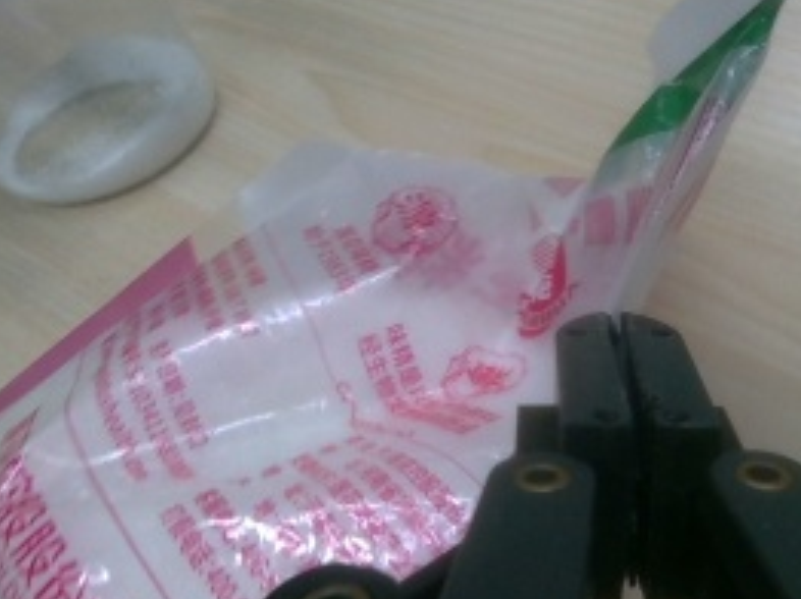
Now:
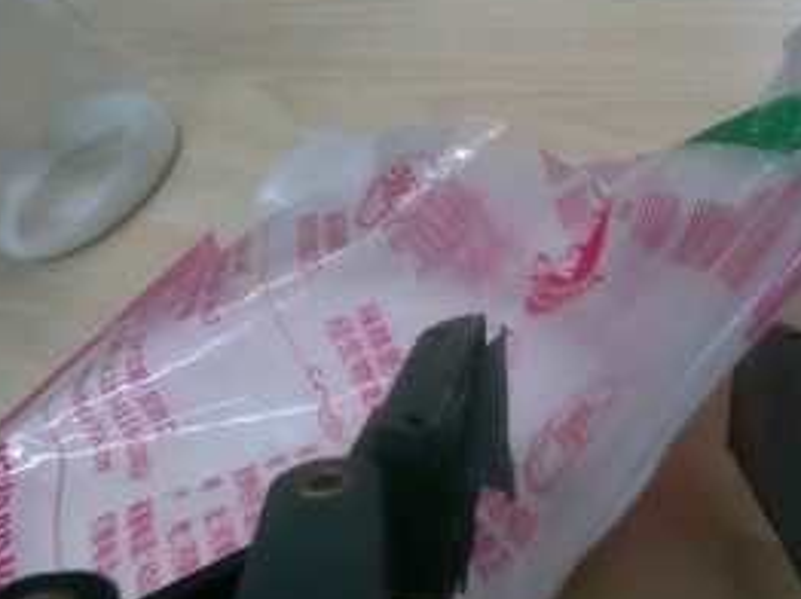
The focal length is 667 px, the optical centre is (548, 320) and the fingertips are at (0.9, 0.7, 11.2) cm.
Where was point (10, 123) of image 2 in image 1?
[30, 31]
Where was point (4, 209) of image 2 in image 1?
[6, 132]
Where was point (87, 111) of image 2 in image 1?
[120, 47]
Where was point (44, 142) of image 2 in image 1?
[65, 67]
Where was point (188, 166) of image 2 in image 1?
[218, 142]
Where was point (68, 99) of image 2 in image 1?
[102, 26]
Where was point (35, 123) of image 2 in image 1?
[58, 41]
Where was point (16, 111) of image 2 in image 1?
[41, 22]
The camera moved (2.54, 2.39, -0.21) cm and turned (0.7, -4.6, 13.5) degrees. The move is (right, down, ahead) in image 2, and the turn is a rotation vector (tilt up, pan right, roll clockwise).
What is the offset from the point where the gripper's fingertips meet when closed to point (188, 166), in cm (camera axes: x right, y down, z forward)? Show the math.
Same point in image 1: (218, 142)
Lens distortion: small
Corrected for the turn = (218, 142) rotated by (-0.7, 4.6, -13.5) degrees = (253, 230)
Parallax in x = 253 − 188 = 65 px
Pixels from centre = 253 − 548 = -295 px
Depth = (focal length × move right − pixels from centre × move ahead) ÷ parallax = (667 × 2.54 − (-295) × (-0.21)) ÷ 65 = (1694.18 − 61.95) ÷ 65 = 1632.23 ÷ 65 = 25.1 cm
Right of the camera ≈ -13.7 cm
Down from the camera ≈ -5.8 cm
Offset = (right, down, depth) − fingertips = (-13.7, -5.8, 25.1) − (0.9, 0.7, 11.2) = (-14.6, -6.5, 13.9) cm
Between the fingers? no
